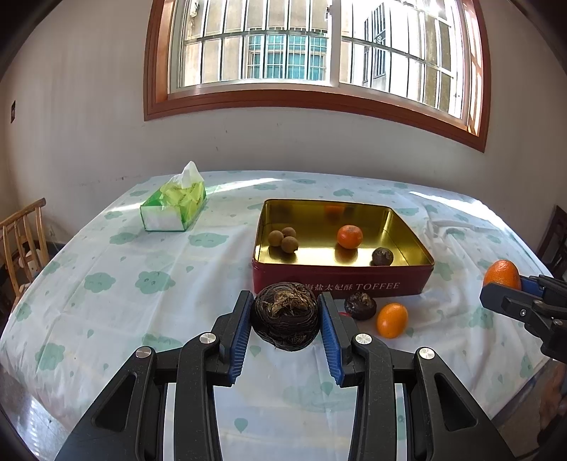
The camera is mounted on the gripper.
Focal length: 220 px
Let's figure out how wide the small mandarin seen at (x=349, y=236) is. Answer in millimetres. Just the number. 42
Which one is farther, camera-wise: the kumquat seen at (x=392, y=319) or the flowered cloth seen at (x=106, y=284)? flowered cloth
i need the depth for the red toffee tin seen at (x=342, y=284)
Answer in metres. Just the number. 0.240
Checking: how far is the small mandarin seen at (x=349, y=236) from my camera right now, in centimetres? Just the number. 32.8
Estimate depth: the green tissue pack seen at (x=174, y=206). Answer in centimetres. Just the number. 34.4
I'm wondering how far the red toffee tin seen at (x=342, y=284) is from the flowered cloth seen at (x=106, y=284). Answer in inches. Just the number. 13.1
